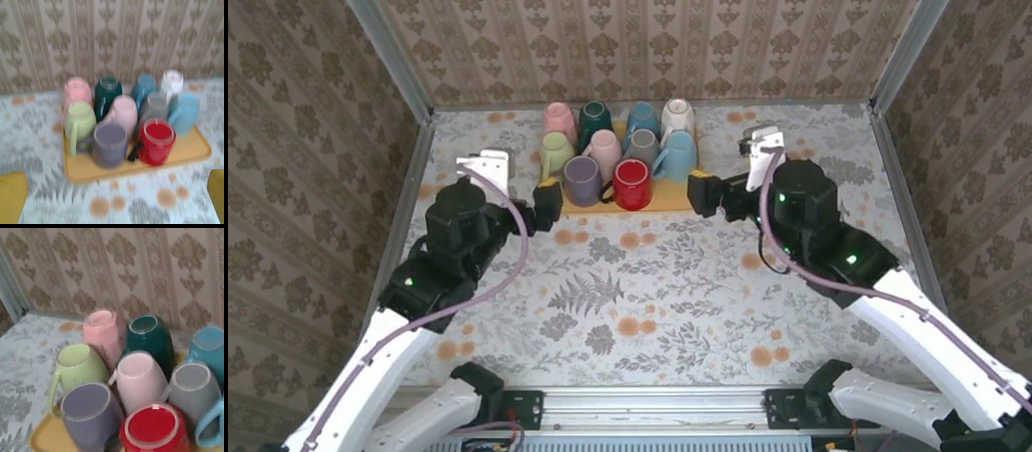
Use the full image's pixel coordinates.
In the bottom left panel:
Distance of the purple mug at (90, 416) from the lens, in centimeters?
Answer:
46.0
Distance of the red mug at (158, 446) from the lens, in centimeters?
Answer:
40.8
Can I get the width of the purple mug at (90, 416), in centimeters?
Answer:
8.0
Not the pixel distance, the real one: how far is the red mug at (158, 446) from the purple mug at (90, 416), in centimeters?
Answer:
10.9
